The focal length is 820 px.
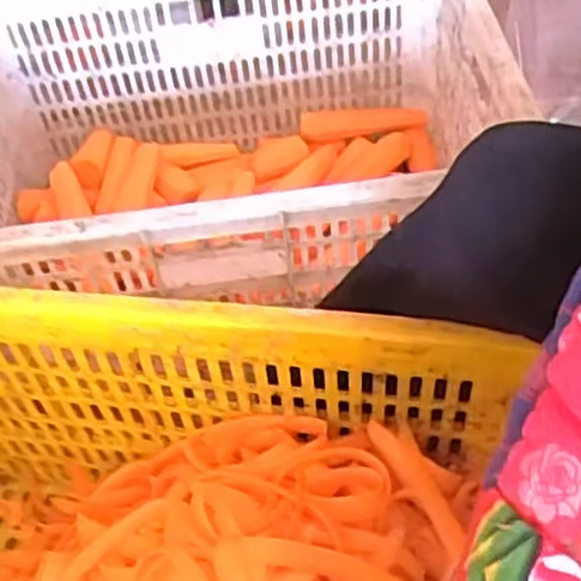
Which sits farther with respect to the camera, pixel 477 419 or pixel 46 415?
pixel 46 415

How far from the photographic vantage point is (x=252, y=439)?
2.041 ft

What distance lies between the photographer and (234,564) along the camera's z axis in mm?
528

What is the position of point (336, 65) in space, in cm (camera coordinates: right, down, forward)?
(5.2, -25.7, 92.1)

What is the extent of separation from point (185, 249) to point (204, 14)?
0.319 meters

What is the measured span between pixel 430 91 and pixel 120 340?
0.564 m

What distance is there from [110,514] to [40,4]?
50.9 centimetres

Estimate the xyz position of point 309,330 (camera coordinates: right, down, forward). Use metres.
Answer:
(0.012, 0.025, 0.530)

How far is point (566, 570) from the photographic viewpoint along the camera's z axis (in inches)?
9.91

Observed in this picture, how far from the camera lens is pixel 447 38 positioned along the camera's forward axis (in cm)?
83.2

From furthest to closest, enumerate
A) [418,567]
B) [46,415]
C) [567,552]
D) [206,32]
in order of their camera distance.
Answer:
[206,32] → [46,415] → [418,567] → [567,552]

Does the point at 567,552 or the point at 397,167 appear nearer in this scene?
the point at 567,552

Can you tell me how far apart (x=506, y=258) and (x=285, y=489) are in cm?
22.6

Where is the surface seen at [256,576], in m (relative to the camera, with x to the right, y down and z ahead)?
(-0.021, 0.173, 0.514)

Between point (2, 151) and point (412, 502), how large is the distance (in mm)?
598

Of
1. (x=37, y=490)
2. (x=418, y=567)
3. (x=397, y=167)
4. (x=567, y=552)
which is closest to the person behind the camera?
(x=567, y=552)

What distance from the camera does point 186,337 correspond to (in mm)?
550

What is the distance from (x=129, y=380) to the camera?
1.995ft

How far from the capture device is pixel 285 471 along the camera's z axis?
1.879 ft

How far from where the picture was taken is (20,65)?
2.873 feet

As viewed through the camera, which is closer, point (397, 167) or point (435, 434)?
point (435, 434)

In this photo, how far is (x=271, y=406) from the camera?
616mm

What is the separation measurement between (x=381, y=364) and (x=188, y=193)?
0.457 metres
